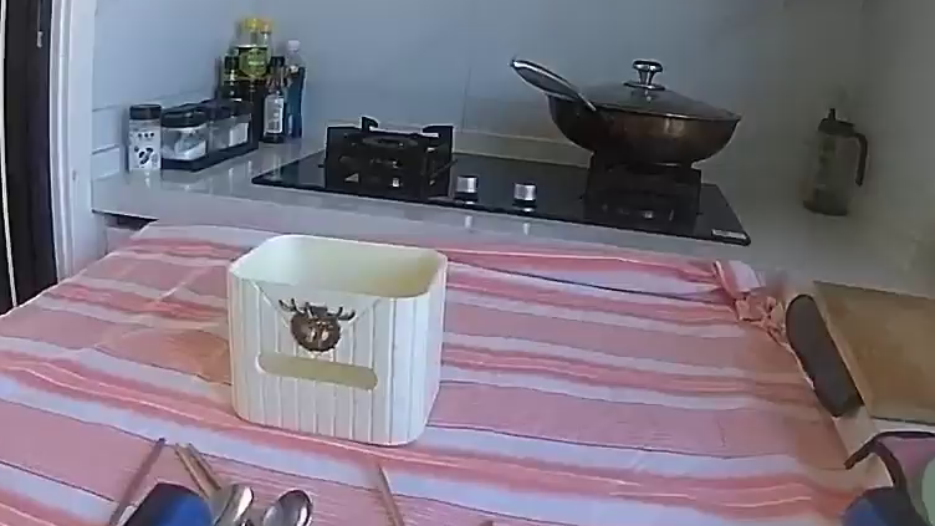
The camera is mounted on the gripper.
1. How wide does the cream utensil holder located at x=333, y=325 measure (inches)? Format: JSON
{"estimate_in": 6.5}
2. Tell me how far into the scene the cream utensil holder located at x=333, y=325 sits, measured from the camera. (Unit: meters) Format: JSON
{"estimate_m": 0.547}
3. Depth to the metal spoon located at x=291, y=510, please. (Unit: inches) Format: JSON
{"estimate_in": 17.8}
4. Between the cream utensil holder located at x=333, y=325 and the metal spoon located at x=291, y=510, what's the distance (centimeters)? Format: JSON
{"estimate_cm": 14.6}
